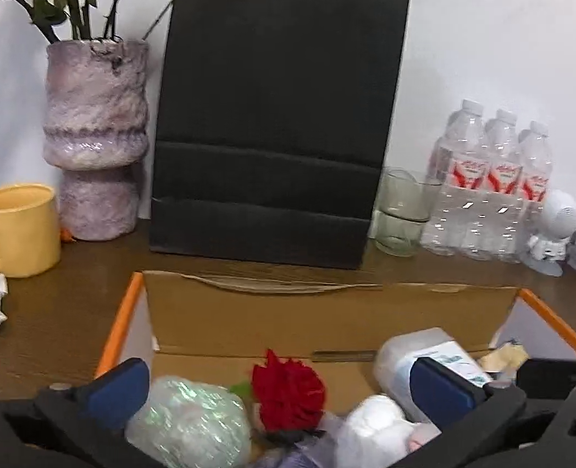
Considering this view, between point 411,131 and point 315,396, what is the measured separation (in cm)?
43.7

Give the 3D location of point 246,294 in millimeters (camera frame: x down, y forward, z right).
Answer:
(43, 291, -30)

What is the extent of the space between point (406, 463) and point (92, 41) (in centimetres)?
44.9

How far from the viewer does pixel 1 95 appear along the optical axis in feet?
1.583

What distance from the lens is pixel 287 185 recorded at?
1.478 ft

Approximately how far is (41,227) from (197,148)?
186 mm

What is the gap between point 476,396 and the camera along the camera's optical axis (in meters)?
0.097

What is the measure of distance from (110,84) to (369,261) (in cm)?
37.7

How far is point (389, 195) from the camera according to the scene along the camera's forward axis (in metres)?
0.524

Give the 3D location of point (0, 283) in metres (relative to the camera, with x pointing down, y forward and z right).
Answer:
(0.043, 0.321, -0.274)

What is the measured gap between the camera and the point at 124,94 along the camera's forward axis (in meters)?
0.412

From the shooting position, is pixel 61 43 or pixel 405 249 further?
pixel 405 249

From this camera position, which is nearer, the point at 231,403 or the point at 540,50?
the point at 231,403

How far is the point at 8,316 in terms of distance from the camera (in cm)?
30.4

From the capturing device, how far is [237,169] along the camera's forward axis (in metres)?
0.441

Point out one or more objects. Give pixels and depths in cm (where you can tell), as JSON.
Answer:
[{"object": "open cardboard box", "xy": [325, 315], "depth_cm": 30.6}, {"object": "yellow mug", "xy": [12, 230], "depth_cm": 34.3}, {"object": "shiny clear wrapped ball", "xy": [189, 422]}, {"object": "black paper bag", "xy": [276, 129], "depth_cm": 42.9}]

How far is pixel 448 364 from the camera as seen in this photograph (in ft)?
0.857

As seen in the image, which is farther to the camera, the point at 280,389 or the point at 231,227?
the point at 231,227
